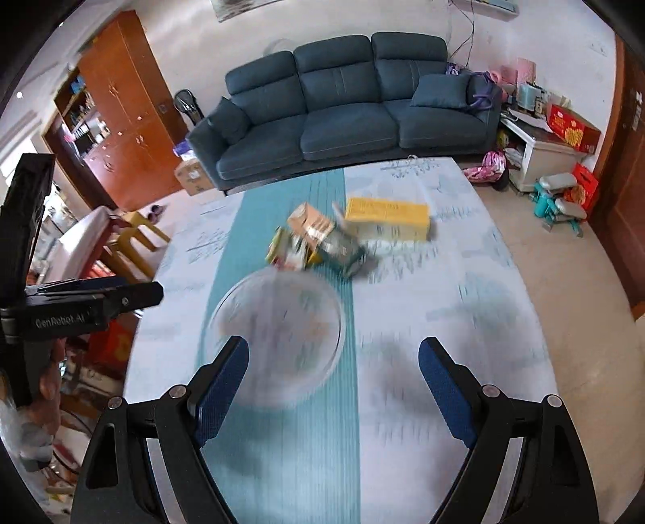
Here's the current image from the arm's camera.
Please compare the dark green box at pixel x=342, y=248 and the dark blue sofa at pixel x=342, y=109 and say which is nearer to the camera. dark green box
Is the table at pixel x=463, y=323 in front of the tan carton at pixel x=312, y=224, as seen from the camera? yes
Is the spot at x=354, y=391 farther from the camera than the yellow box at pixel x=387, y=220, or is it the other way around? yellow box at pixel x=387, y=220
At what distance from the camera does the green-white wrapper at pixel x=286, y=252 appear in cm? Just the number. 38.5
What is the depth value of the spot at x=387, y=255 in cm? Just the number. 35.7
